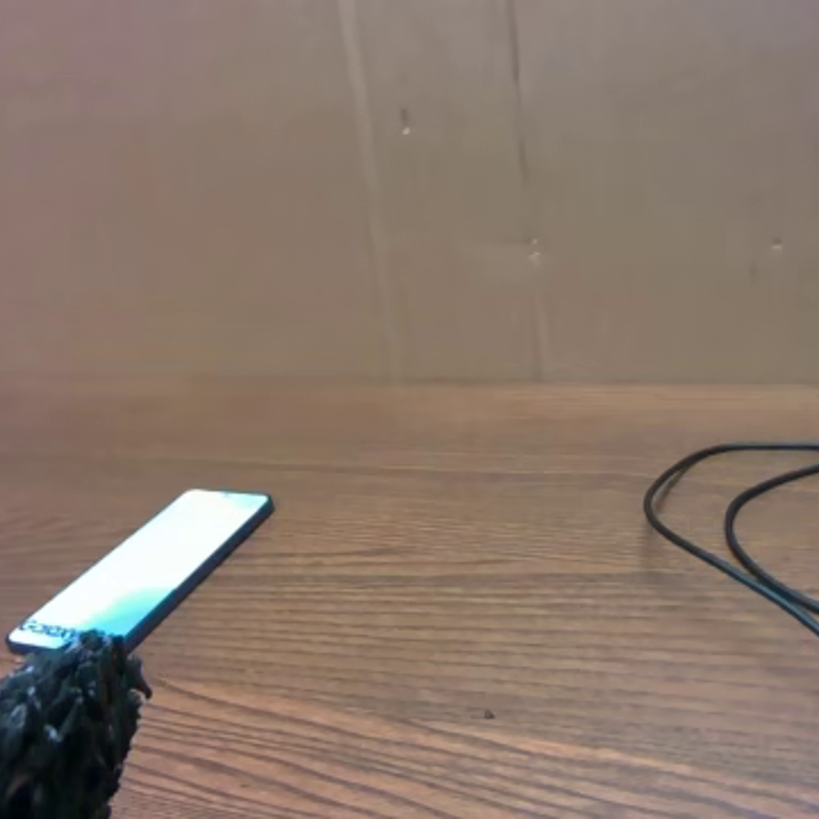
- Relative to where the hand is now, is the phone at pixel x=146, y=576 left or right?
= left
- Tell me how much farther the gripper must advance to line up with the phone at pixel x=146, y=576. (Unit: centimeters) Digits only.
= 28.2
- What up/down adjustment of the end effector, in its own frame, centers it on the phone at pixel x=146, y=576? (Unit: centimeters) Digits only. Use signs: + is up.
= -20.3
